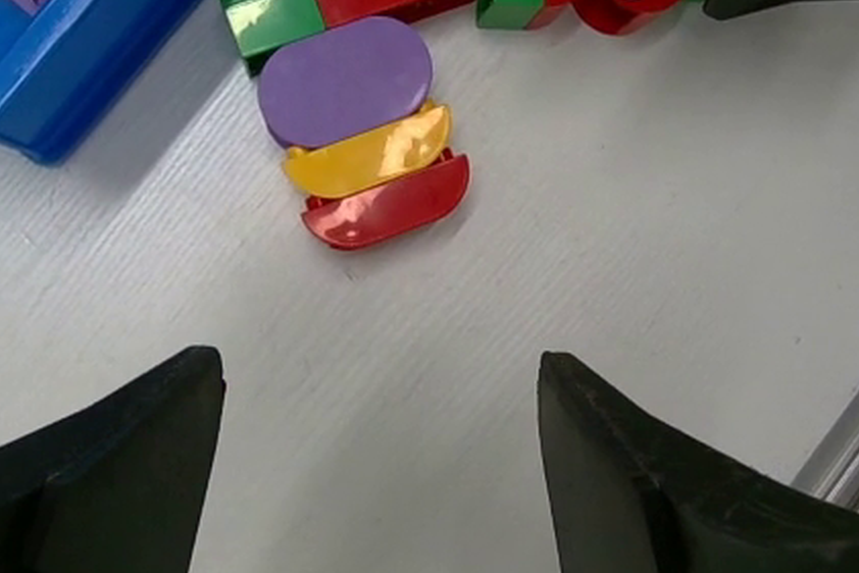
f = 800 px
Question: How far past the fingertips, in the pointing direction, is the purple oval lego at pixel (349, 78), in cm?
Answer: I'd say 15.4 cm.

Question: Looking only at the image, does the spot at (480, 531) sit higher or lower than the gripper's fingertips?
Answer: The spot at (480, 531) is lower in the image.

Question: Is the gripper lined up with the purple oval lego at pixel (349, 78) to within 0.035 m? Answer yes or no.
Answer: No

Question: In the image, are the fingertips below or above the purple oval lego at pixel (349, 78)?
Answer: The fingertips appear below the purple oval lego at pixel (349, 78) in the image.

